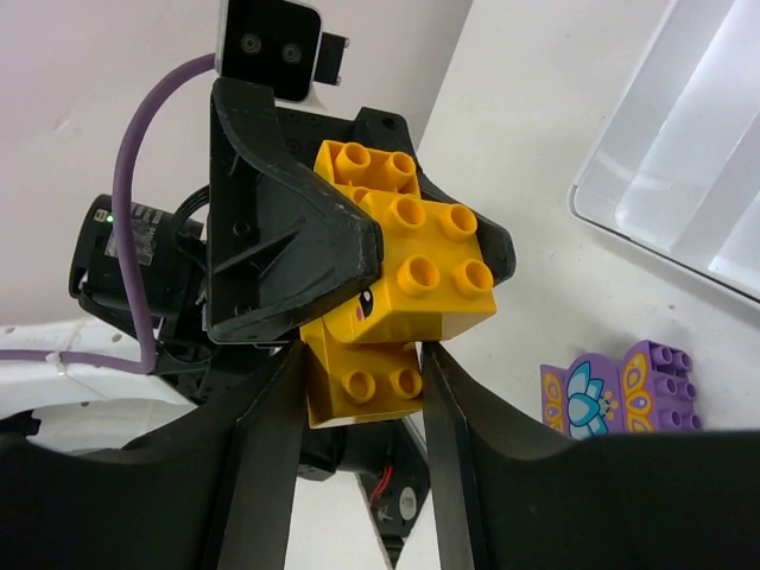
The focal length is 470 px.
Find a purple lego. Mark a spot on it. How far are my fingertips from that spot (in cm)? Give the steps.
Where the fingertips would meet: pixel (365, 349), depth: about 14.9 cm
Purple lego: pixel (639, 392), depth: about 23.7 cm
Ahead = object depth - fingertip depth = 23.7 - 14.9 = 8.8 cm
Right of the fingertips: about 13.6 cm
Down from the fingertips: about 3.4 cm
Distance = sqrt(ahead^2 + right^2 + down^2) = sqrt(8.8^2 + 13.6^2 + 3.4^2) = 16.6 cm
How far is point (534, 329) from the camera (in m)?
0.364
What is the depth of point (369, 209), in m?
0.120
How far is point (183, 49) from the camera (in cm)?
59.9
